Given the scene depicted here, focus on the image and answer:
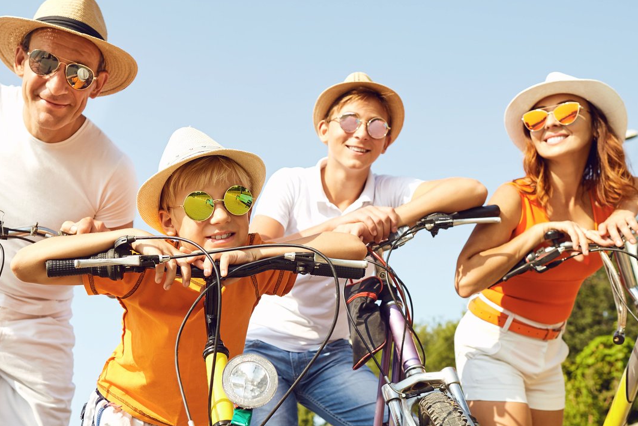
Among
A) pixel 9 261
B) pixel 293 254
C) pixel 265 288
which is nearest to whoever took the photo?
pixel 293 254

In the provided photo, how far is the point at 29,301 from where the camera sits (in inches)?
139

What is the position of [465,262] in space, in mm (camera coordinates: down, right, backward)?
(247, 721, -3464)

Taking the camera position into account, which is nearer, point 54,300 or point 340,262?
point 340,262

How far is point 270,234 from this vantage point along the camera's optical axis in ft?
11.6

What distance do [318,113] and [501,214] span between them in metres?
1.39

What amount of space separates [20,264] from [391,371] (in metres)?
1.60

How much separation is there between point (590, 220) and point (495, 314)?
75 cm

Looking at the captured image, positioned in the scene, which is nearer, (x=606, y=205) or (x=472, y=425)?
(x=472, y=425)

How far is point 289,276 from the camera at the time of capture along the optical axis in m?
2.91

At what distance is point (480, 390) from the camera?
136 inches

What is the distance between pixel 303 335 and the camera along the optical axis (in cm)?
368

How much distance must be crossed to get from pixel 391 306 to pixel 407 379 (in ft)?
1.27

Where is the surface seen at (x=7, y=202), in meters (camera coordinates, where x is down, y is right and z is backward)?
(-0.06, -1.61, -3.46)

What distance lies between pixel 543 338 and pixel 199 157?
2.04 metres

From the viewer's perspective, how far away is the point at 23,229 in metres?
2.78

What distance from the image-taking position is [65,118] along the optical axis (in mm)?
3517

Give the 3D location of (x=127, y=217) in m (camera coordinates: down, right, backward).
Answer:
(0.03, -1.06, -3.75)

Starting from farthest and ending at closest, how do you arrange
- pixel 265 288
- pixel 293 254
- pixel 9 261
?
pixel 9 261, pixel 265 288, pixel 293 254

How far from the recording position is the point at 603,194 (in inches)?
148

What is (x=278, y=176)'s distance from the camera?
4.05 m

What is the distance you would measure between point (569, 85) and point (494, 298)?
3.90ft

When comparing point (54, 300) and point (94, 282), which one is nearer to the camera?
point (94, 282)
